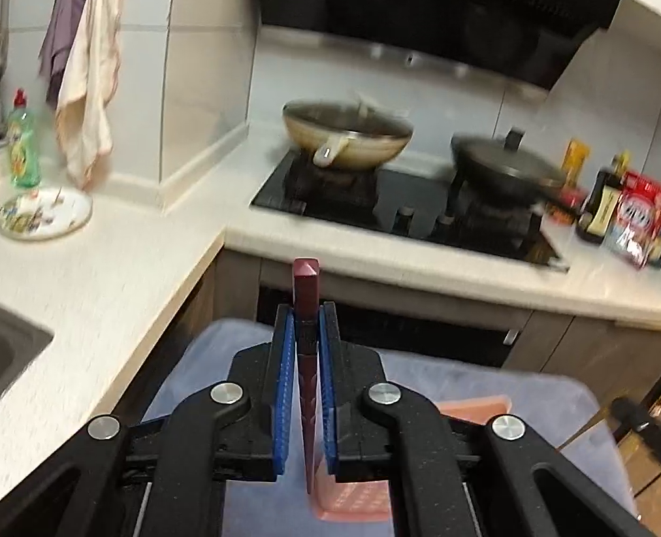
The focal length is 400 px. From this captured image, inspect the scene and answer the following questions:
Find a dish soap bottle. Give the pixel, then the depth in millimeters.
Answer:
(21, 146), 655 millimeters

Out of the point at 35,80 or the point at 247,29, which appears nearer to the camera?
the point at 35,80

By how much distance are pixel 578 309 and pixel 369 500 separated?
0.67m

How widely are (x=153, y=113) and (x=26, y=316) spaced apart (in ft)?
1.41

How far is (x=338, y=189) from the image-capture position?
965 mm

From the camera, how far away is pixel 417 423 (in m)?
0.07

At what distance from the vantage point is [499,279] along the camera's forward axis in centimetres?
77.4

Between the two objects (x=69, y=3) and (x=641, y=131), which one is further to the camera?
(x=641, y=131)

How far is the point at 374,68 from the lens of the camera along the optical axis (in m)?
1.09

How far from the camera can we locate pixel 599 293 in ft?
2.59

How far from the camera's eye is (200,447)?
67 millimetres

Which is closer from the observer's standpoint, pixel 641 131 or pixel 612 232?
pixel 612 232

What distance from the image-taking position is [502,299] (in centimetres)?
77.7

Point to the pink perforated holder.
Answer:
[350,502]

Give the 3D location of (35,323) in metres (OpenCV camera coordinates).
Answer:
(-0.395, 0.090, 0.437)

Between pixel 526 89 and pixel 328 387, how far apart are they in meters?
1.29

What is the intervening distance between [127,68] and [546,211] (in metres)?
1.22

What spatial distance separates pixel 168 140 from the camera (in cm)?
70.9

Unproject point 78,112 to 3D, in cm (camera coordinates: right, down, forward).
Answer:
(-48.1, -28.4, 61.3)

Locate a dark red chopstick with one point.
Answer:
(305, 273)
